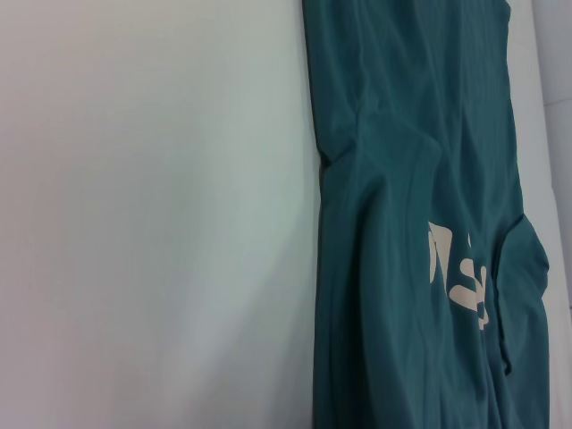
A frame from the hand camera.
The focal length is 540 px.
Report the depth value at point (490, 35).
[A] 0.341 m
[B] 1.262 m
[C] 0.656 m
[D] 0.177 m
[C]
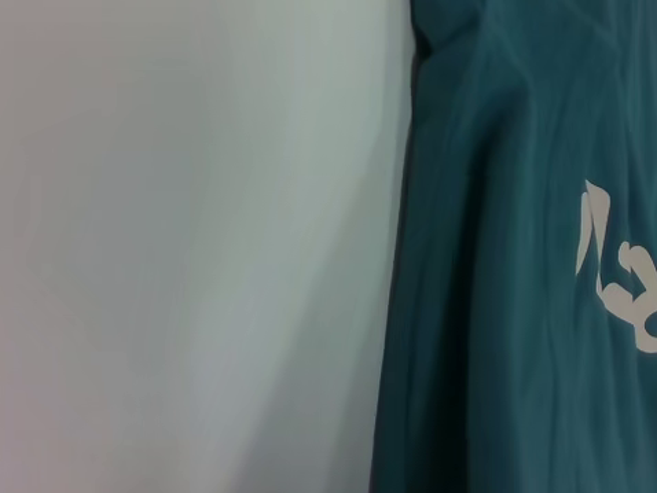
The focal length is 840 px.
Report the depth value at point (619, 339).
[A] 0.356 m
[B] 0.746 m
[A]
